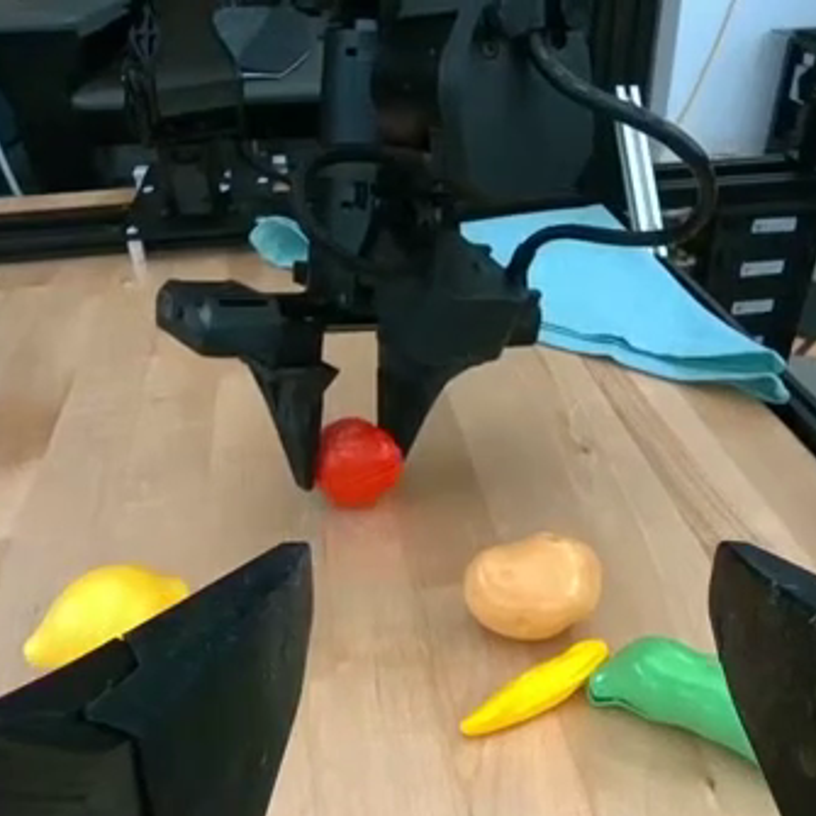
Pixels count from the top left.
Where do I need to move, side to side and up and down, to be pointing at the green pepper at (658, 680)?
The in-plane displacement between the gripper axis and the green pepper at (658, 680) amounts to 6.9 centimeters right and 12.3 centimeters down.
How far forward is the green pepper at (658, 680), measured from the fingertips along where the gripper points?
Moving straight along its axis, the tool tip reaches the level of the green pepper at (658, 680) after 14.5 centimeters.
